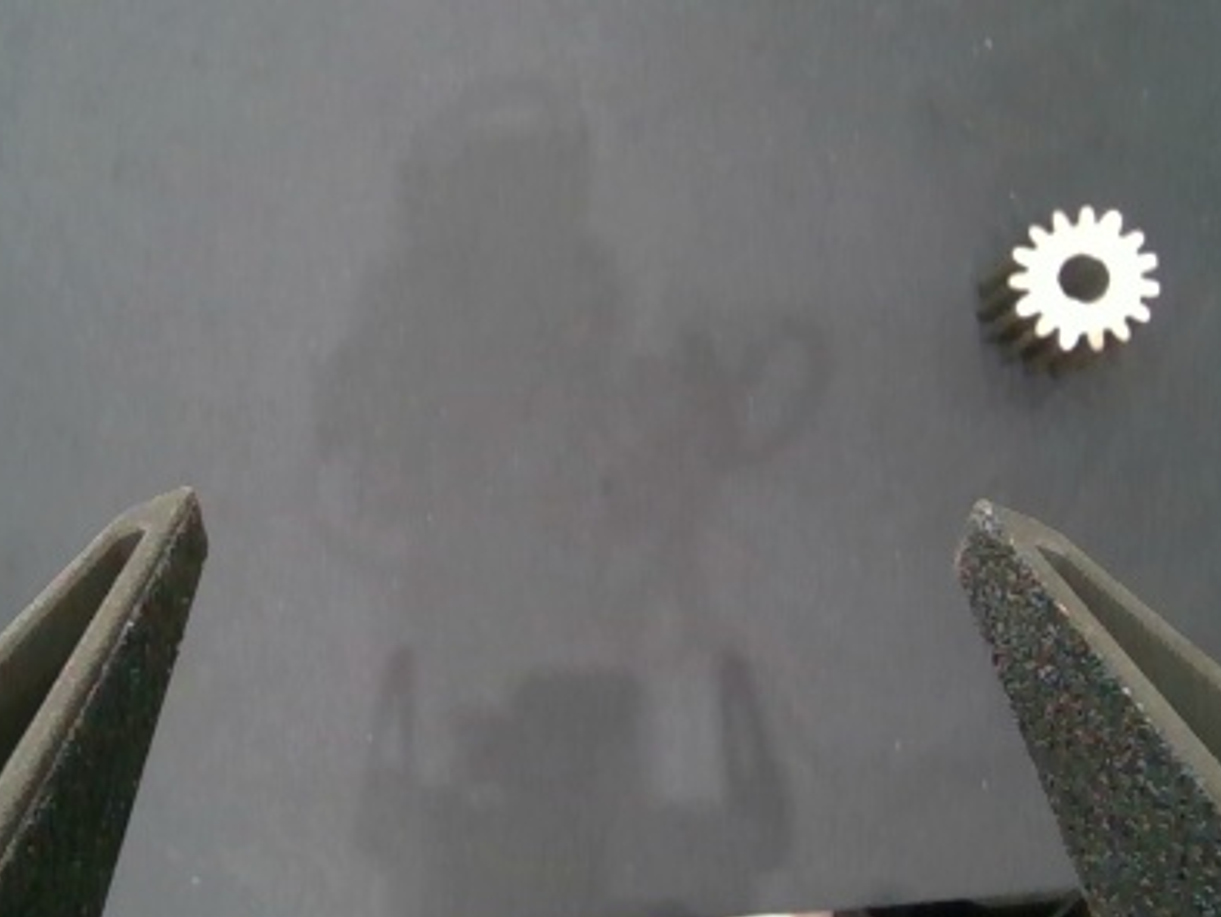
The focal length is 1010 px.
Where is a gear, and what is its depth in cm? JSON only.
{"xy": [1067, 295], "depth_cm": 30.6}
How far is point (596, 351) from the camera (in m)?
0.325
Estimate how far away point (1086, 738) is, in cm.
9.8
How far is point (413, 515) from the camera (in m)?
0.325
